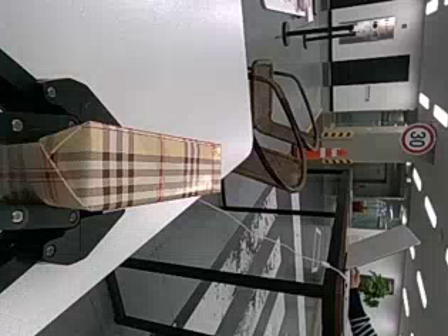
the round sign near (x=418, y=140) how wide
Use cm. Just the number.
45
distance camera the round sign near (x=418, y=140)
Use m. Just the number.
4.34
